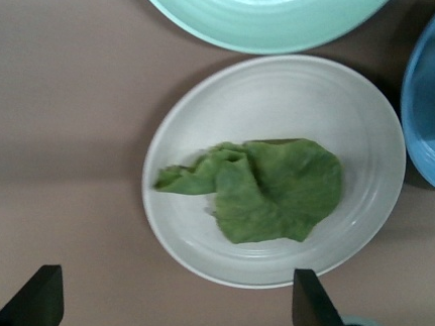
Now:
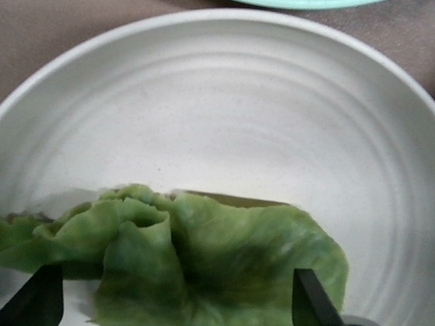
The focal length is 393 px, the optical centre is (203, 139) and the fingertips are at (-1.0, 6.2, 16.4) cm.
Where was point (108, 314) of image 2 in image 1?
[220, 209]
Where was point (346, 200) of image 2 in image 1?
[334, 131]
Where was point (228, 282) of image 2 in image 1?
[279, 182]
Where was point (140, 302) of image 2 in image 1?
[236, 200]
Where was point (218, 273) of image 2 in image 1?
[273, 179]
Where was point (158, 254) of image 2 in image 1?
[242, 174]
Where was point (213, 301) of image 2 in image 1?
[273, 193]
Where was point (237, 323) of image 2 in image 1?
[287, 203]
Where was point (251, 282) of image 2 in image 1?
[291, 181]
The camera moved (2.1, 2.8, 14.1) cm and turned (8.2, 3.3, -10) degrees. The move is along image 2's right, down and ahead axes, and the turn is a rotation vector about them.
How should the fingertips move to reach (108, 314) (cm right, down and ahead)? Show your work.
Match in image 1: (220, 209)
Lens distortion: small
With the camera's turn undone = (220, 209) rotated by (-8.2, -3.3, 10) degrees = (180, 269)
Shift in x = 180 − 108 = 72 px
Pixels from centre = 180 − 203 = -23 px
Depth = (focal length × move right − pixels from centre × move ahead) ÷ shift = (393 × 2.1 − (-23) × 14.1) ÷ 72 = (825.3 − (-324.3)) ÷ 72 = 1149.6 ÷ 72 = 16.0 cm
Right of the camera = (x − centre x) × depth ÷ focal length = (108 − 203) × 16.0 ÷ 393 = -3.9 cm
Down from the camera = (y − centre y) × depth ÷ focal length = (314 − 139) × 16.0 ÷ 393 = 7.1 cm
From the fingertips = (right, down, depth) − fingertips = (-3.9, 7.1, 16.0) − (-1.0, 6.2, 16.4) = (-2.9, 0.9, -0.4) cm
Between the fingers? maybe
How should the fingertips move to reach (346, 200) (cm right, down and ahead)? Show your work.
Match in image 1: (334, 131)
Lens distortion: small
With the camera's turn undone = (334, 131) rotated by (-8.2, -3.3, 10) degrees = (305, 208)
Shift in x = 305 − 346 = -41 px
Pixels from centre = 305 − 203 = 102 px
Depth = (focal length × move right − pixels from centre × move ahead) ÷ shift = (393 × 2.1 − 102 × 14.1) ÷ (-41) = (825.3 − 1438.2) ÷ (-41) = -612.9 ÷ (-41) = 14.9 cm
Right of the camera = (x − centre x) × depth ÷ focal length = (346 − 203) × 14.9 ÷ 393 = 5.4 cm
Down from the camera = (y − centre y) × depth ÷ focal length = (200 − 139) × 14.9 ÷ 393 = 2.3 cm
From the fingertips = (right, down, depth) − fingertips = (5.4, 2.3, 14.9) − (-1.0, 6.2, 16.4) = (6.4, -3.9, -1.5) cm
Between the fingers? no
